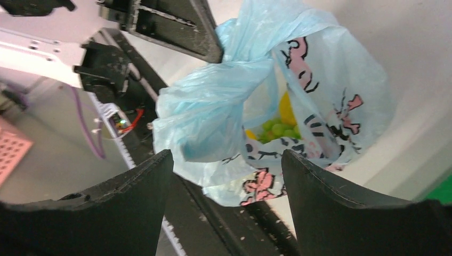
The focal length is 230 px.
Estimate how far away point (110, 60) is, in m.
0.39
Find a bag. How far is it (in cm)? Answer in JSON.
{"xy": [294, 54], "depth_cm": 16.6}
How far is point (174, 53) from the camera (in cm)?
54.7
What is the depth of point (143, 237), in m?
0.10
